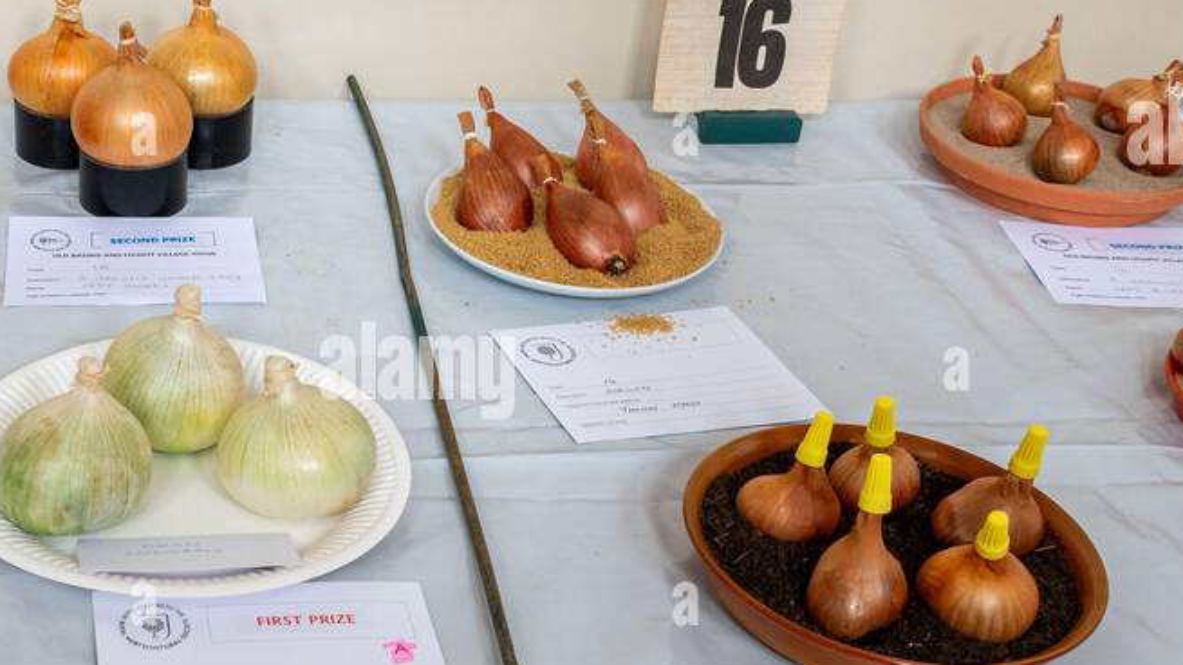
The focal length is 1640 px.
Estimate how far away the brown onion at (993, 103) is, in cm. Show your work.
Edge pixels: (981, 57), (981, 146)
Real size ≈ 8.2 cm
Size in the image = 146 − 57 = 89 px
Distance from the camera = focal length × real size ÷ size in the image = 1640 × 8.2 ÷ 89 = 151.1 cm
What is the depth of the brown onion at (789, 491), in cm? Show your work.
Edge pixels: (816, 412), (815, 541)
Real size ≈ 7.6 cm
Size in the image = √((816 − 815)² + (541 − 412)²) = 129 px
Distance from the camera = focal length × real size ÷ size in the image = 1640 × 7.6 ÷ 129 = 96.6 cm
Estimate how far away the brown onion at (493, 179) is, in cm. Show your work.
Edge pixels: (472, 113), (472, 232)
Real size ≈ 9.7 cm
Size in the image = 232 − 113 = 119 px
Distance from the camera = focal length × real size ÷ size in the image = 1640 × 9.7 ÷ 119 = 133.7 cm
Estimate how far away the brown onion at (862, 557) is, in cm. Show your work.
Edge pixels: (893, 458), (811, 617)
Real size ≈ 10.0 cm
Size in the image = √((893 − 811)² + (617 − 458)²) = 179 px
Distance from the camera = focal length × real size ÷ size in the image = 1640 × 10.0 ÷ 179 = 91.6 cm
